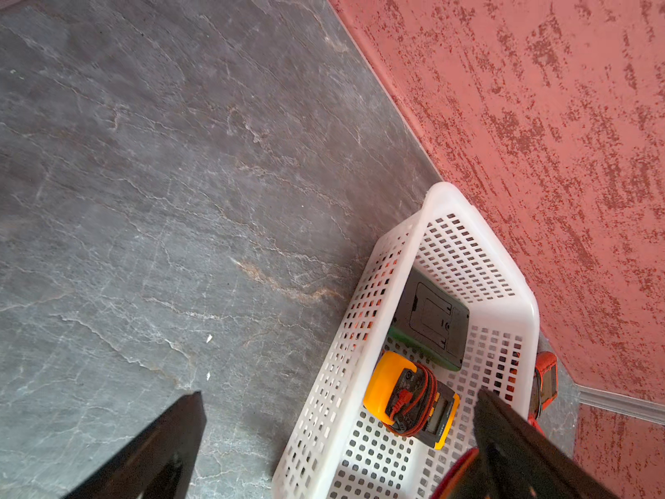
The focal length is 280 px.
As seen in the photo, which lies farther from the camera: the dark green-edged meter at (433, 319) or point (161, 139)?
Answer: My answer is the dark green-edged meter at (433, 319).
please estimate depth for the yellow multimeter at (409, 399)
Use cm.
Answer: I'd estimate 29.3 cm.
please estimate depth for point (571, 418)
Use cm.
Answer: Looks like 67.7 cm.
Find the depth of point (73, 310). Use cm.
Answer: Its depth is about 19.5 cm.
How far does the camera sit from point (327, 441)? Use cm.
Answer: That's 19.0 cm.
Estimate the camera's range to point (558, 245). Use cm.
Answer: Maybe 46.6 cm.
